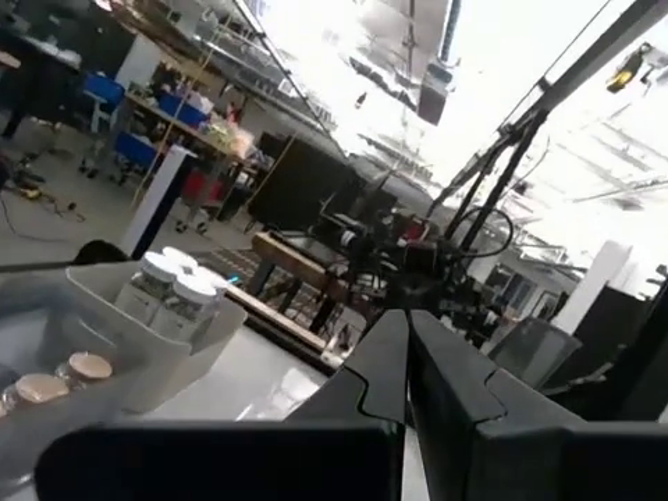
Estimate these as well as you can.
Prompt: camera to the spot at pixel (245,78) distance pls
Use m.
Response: 4.99 m.

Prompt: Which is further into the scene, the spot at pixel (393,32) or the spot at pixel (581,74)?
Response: The spot at pixel (393,32).

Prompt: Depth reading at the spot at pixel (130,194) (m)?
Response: 4.85 m.

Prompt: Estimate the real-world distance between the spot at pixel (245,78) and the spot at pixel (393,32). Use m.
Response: 1.72 m.

